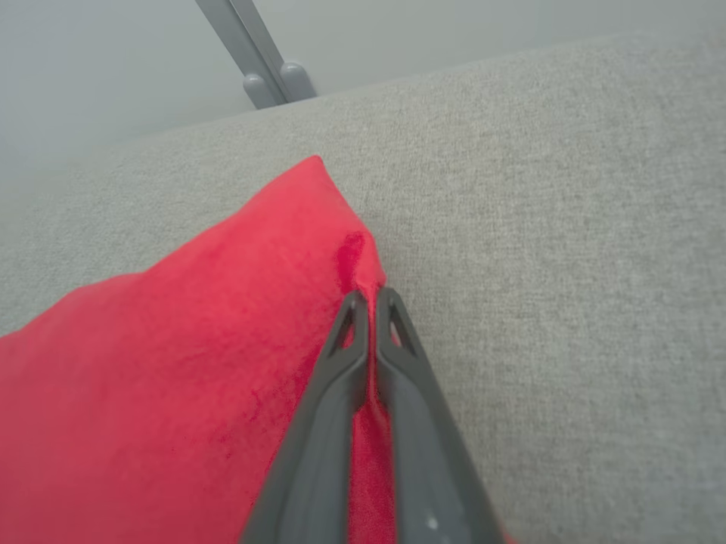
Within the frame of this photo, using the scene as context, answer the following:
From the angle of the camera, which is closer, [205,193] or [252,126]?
[205,193]

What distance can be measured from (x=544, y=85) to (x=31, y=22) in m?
0.733

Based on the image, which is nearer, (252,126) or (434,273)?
(434,273)

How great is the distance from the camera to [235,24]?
510 mm

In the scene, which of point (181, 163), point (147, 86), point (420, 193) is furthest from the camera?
point (147, 86)

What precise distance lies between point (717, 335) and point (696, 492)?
4.8 cm

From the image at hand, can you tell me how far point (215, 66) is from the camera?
568 millimetres

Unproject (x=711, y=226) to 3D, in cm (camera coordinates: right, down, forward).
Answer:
(12.6, -1.7, 13.2)

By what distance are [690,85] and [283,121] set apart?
0.225 metres

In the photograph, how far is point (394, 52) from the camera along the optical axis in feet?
1.717

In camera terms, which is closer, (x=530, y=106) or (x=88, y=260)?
(x=530, y=106)

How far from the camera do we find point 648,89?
0.572 ft

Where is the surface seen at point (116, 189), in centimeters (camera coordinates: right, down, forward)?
(-18.3, -6.1, 27.1)

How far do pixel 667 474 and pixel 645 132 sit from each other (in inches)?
5.42

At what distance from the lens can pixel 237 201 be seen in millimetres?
214

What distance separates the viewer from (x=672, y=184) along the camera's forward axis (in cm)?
14.5

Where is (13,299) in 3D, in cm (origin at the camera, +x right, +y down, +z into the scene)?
(-23.0, 1.8, 23.5)

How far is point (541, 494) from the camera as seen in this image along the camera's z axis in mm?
108

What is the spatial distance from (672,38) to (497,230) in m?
0.158

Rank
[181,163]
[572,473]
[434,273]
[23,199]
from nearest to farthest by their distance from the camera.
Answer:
[572,473] → [434,273] → [181,163] → [23,199]

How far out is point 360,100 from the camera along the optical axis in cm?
24.0

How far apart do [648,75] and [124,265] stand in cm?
29.7

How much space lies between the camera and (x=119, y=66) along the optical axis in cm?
58.1
